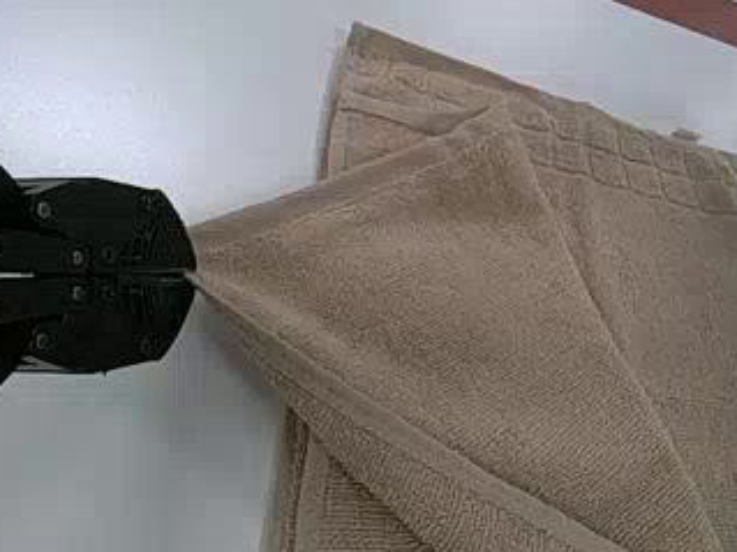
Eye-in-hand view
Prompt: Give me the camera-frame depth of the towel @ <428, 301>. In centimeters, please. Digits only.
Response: 24.9

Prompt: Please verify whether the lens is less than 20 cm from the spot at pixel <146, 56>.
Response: no

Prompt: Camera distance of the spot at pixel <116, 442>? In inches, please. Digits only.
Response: 7.4

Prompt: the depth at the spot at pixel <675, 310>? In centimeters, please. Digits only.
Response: 30.6

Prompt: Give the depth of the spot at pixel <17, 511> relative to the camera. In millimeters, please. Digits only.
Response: 169

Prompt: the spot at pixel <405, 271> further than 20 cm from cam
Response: yes

